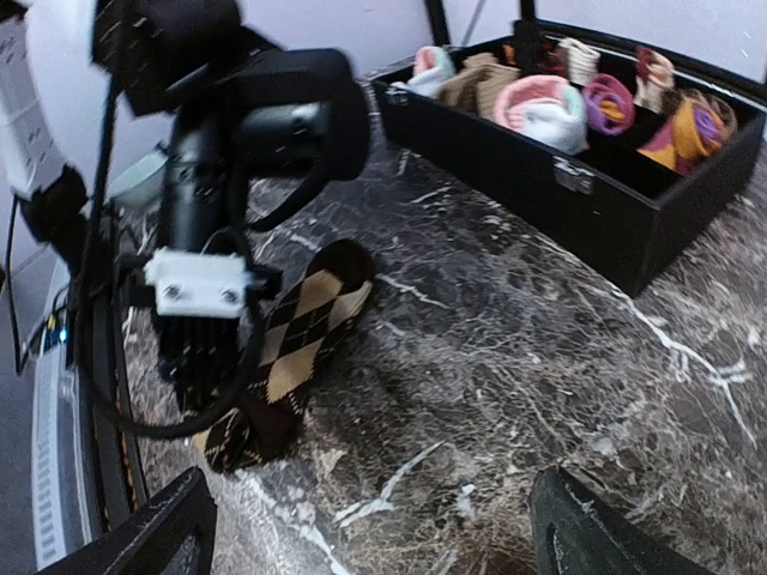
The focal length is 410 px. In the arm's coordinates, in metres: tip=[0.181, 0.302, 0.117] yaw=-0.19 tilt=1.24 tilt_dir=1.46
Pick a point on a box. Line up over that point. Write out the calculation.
Box: at (616, 209)
Where the gripper would land: (424, 554)
Gap right in the image ≈ 0.139 m
Gap up in the image ≈ 0.156 m
Image right, in the arm's axes = (cos(yaw), sin(yaw)) = (cos(-0.19), sin(-0.19)) = (0.982, -0.189)
Image up, in the arm's axes = (-sin(yaw), cos(yaw)) = (0.189, 0.982)
Move = gap right × image right + gap up × image up = 0.139 × (0.982, -0.189) + 0.156 × (0.189, 0.982) = (0.166, 0.127) m
Target = tip + move = (0.181, 0.302) + (0.166, 0.127) = (0.347, 0.429) m
Distance to move = √(0.166² + 0.127²) = 0.209 m
Lined up to begin with (within 0.02 m)? 0.209 ≥ 0.02, so no
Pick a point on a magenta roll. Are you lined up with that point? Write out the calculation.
Magenta roll: at (605, 89)
Where the gripper would land: (424, 554)
Gap right in the image ≈ 0.196 m
Gap up in the image ≈ 0.286 m
Image right, in the arm's axes = (cos(yaw), sin(yaw)) = (cos(-0.19), sin(-0.19)) = (0.982, -0.189)
Image up, in the arm's axes = (-sin(yaw), cos(yaw)) = (0.189, 0.982)
Move = gap right × image right + gap up × image up = 0.196 × (0.982, -0.189) + 0.286 × (0.189, 0.982) = (0.247, 0.244) m
Target = tip + move = (0.181, 0.302) + (0.247, 0.244) = (0.428, 0.546) m
Distance to move = √(0.247² + 0.244²) = 0.347 m
Lined up (within 0.02 m)? 0.347 ≥ 0.02, so no
